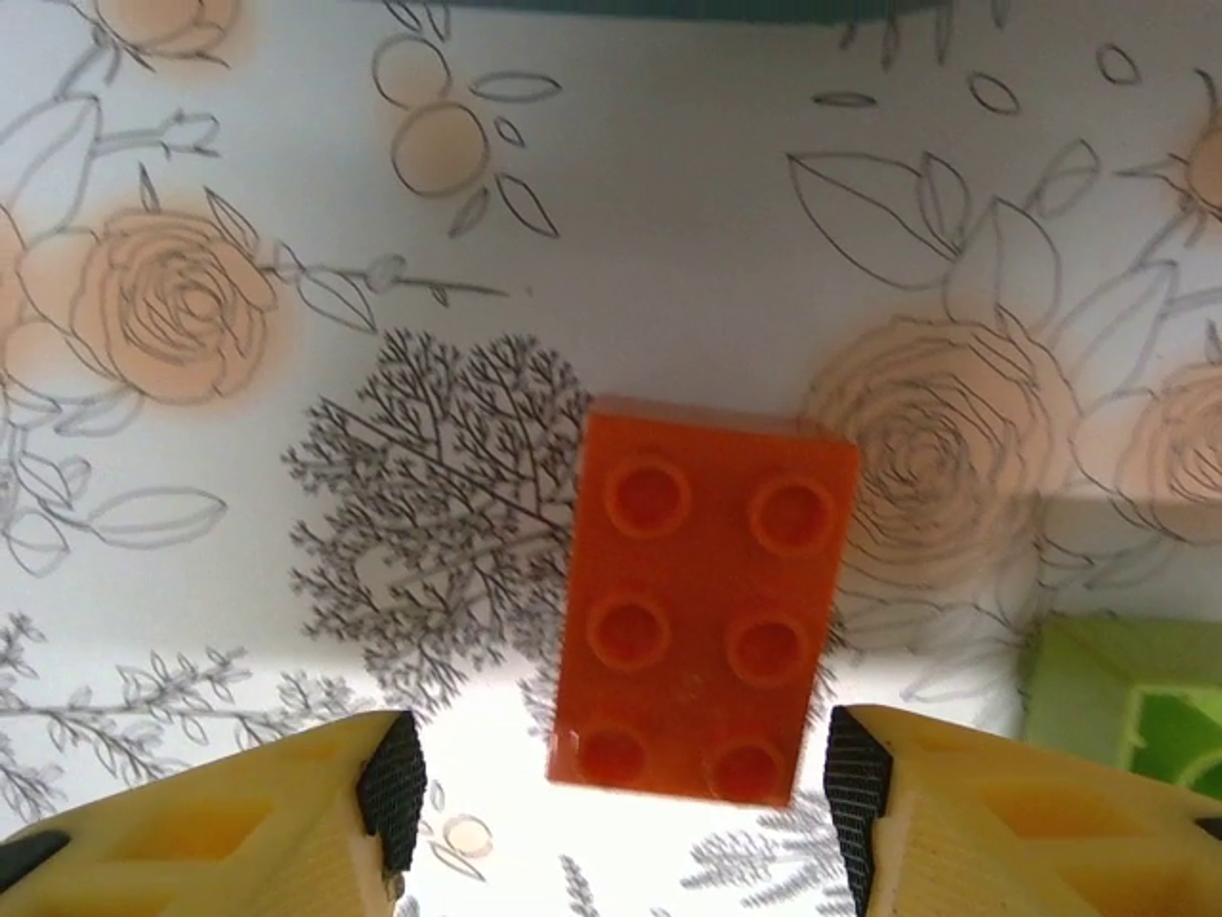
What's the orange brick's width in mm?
31
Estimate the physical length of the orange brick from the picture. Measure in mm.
47
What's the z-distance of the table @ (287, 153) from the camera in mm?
97
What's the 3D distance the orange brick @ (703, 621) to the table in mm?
80
